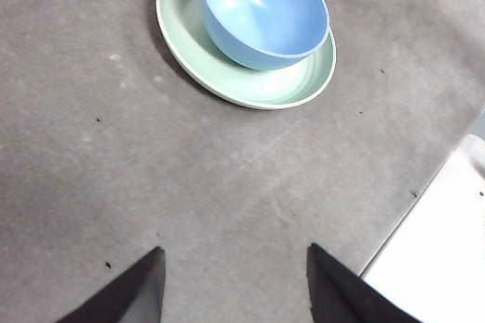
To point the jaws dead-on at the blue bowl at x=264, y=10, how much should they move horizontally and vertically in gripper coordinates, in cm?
right 2.9cm, up 6.0cm
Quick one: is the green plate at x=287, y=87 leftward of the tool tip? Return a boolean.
false
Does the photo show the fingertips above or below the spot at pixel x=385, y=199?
below
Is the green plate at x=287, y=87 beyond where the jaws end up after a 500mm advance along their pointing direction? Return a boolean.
false
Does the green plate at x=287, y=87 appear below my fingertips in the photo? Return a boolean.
false
